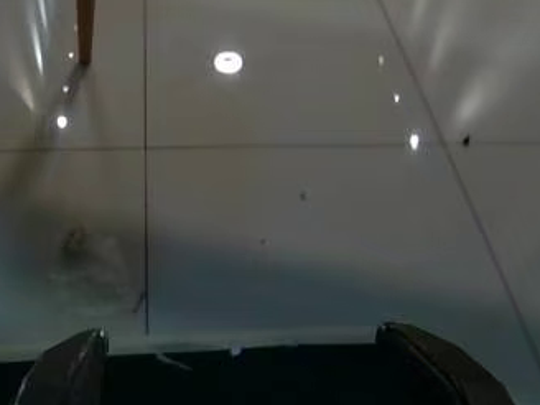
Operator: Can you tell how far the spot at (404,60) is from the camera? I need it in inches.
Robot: About 54.7 inches
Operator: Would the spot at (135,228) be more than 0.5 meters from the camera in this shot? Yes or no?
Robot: Yes
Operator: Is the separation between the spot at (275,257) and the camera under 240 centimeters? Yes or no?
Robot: Yes
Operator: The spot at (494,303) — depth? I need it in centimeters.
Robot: About 97.5 centimeters
